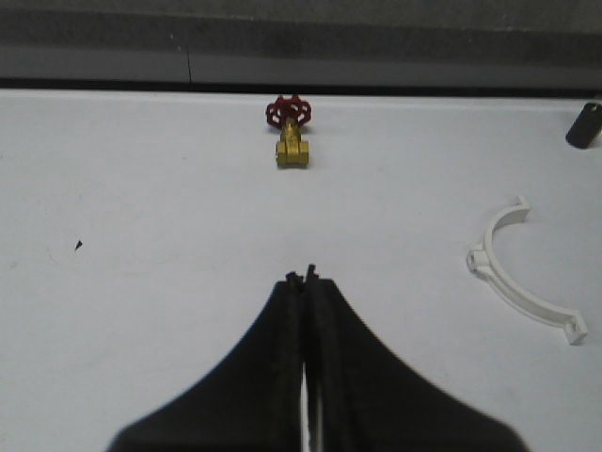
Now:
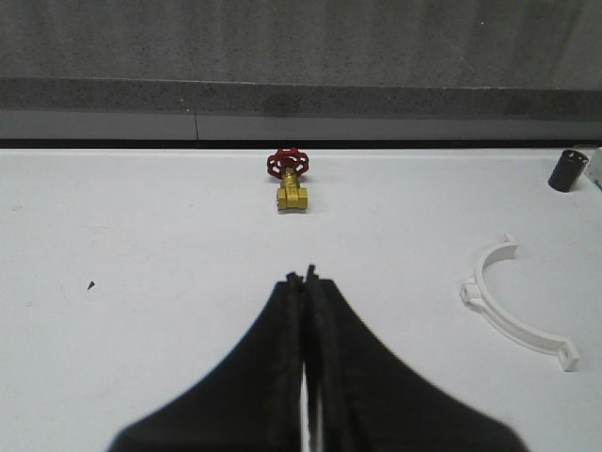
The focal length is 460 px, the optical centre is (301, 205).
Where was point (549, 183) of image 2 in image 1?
[567, 138]
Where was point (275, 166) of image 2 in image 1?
[274, 115]
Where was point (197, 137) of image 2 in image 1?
[190, 78]
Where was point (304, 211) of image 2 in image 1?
[305, 166]
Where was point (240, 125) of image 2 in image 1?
[237, 66]
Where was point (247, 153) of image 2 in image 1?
[245, 98]
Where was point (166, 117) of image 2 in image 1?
[156, 55]
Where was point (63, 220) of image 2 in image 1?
[47, 171]
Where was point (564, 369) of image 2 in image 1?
[570, 343]
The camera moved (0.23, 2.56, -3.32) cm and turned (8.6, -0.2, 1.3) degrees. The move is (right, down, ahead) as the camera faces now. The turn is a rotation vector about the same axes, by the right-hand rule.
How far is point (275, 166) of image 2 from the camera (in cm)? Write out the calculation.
In image 1: (274, 115)
Lens distortion: small
Corrected for the turn = (274, 115) rotated by (-8.6, 0.2, -1.3) degrees = (275, 186)
Disparity in y = 186 - 166 = 20 px
Pixels from centre = 186 - 205 = -19 px
Depth = (focal length * move down - pixels from centre * move ahead) / disparity = (460 * 2.56 - (-19) * (-3.32)) / 20 = (1177.6 - 63.08) / 20 = 1114.52 / 20 = 55.7 cm
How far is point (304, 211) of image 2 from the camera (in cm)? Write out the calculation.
In image 1: (305, 166)
Lens distortion: small
Corrected for the turn = (305, 166) rotated by (-8.6, 0.2, -1.3) degrees = (307, 235)
Disparity in y = 235 - 211 = 24 px
Pixels from centre = 235 - 205 = 30 px
Depth = (focal length * move down - pixels from centre * move ahead) / disparity = (460 * 2.56 - 30 * (-3.32)) / 24 = (1177.6 - (-99.6)) / 24 = 1277.2 / 24 = 53.2 cm
